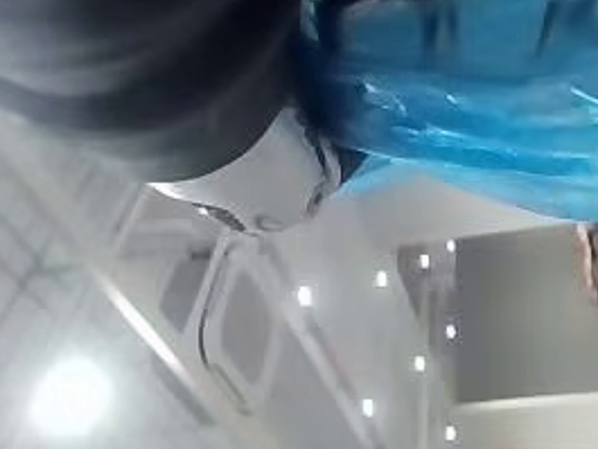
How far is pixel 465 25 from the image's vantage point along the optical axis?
103 mm

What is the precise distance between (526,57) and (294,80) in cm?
3.9

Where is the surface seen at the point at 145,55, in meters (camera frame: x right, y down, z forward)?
(-0.015, -0.017, 0.070)

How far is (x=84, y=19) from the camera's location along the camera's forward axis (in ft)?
0.216

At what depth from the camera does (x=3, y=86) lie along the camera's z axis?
8.4 centimetres

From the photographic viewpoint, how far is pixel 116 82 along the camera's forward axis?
7.2 cm

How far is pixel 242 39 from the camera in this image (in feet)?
0.282

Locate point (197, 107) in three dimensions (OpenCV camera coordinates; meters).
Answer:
(-0.014, -0.016, 0.095)

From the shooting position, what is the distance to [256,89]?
0.123m

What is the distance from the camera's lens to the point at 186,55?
7.3 centimetres

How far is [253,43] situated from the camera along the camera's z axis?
92 millimetres

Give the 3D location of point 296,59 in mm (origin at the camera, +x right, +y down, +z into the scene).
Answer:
(0, -27, 111)

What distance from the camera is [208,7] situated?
67mm
